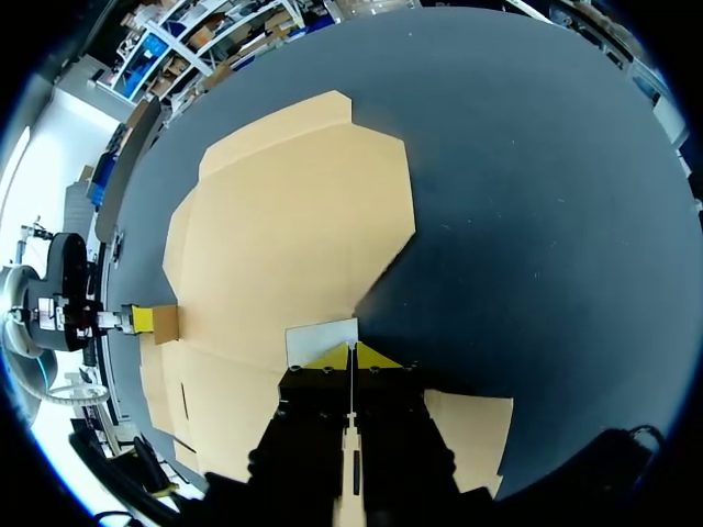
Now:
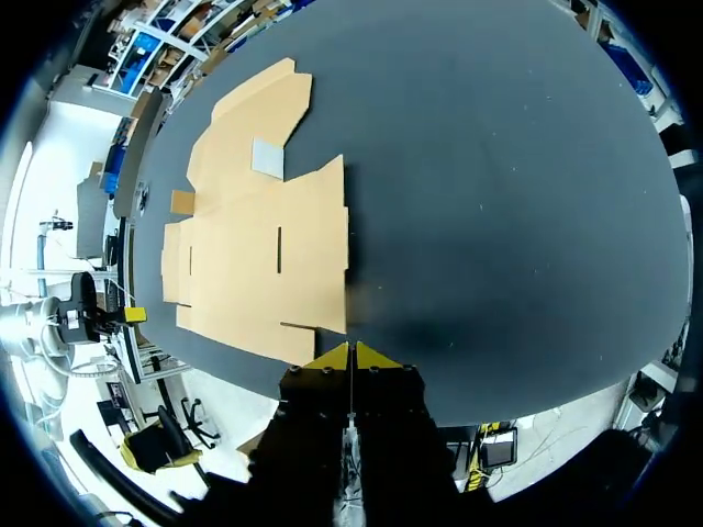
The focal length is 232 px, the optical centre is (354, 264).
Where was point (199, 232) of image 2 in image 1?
[192, 376]
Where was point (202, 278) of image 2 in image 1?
[209, 438]
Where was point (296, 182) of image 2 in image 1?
hidden
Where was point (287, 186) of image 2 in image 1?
hidden
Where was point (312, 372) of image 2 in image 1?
on the gripper
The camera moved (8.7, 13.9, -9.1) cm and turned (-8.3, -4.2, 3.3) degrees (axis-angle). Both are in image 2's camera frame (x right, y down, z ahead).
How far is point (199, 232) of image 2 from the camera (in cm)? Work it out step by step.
Same point in image 1: (192, 376)
Lens distortion: too large to triangulate
Depth ≈ 28.1 cm
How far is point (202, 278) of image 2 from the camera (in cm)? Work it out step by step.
Same point in image 1: (209, 438)
Lens distortion: too large to triangulate
Depth ≈ 27.2 cm
